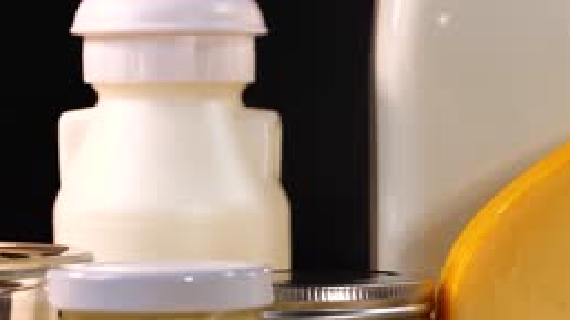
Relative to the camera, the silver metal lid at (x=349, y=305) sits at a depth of 1028 millimeters.
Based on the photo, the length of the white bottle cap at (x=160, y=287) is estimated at 60 millimeters.
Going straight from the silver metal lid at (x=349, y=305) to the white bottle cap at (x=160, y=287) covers 106 millimeters.
